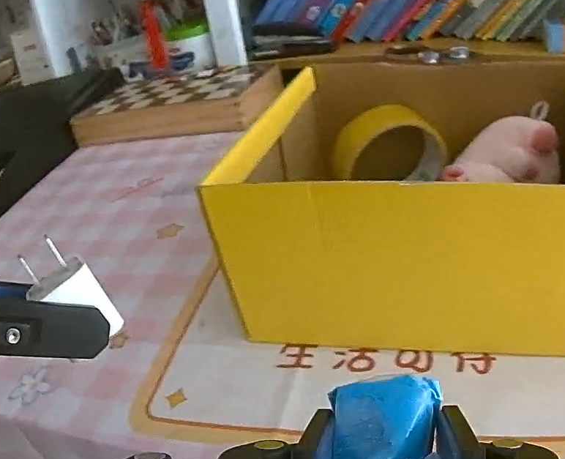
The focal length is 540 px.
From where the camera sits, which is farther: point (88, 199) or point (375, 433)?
point (88, 199)

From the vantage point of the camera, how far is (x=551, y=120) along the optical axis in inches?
16.01

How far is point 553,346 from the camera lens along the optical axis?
0.937 ft

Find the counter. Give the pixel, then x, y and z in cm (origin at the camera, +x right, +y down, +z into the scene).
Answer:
(108, 194), at (-20.4, -4.4, 61.8)

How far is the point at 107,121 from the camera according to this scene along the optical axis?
749 millimetres

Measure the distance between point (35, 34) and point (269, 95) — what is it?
0.598 meters

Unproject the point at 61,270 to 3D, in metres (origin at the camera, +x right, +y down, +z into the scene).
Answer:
(-0.083, 0.013, 0.192)

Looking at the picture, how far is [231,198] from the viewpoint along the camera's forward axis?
29.5cm

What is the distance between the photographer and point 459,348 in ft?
1.012

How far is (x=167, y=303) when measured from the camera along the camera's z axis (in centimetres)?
41.8

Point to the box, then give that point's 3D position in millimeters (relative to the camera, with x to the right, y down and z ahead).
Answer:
[432,274], at (79, 24, 283)

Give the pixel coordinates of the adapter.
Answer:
[77, 288]

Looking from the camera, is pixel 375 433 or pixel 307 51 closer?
pixel 375 433

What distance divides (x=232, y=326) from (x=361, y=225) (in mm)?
143

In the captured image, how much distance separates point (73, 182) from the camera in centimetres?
67.7

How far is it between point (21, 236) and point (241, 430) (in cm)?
41.6

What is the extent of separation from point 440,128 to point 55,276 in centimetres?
35.4

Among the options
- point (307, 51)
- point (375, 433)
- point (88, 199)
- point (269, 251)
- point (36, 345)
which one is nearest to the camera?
point (375, 433)

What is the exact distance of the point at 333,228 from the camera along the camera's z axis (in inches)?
11.24

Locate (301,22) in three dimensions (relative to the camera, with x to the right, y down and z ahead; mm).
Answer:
(19, -326, 820)
